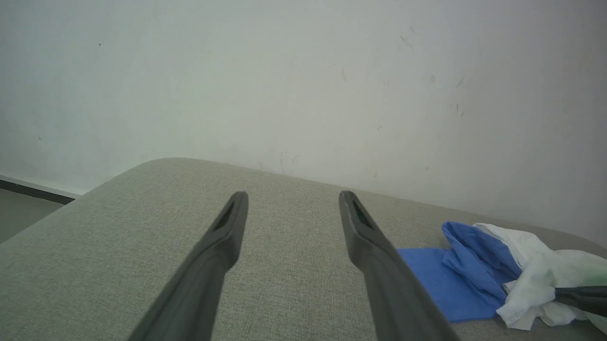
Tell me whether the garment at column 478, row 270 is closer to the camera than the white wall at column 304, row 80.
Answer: Yes
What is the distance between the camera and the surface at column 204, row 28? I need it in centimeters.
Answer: 53.7
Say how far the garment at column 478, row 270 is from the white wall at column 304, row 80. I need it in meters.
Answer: 0.500
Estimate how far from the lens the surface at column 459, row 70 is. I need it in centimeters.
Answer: 50.9
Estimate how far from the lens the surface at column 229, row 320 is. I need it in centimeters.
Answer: 21.9
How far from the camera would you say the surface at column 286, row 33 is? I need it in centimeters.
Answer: 52.1
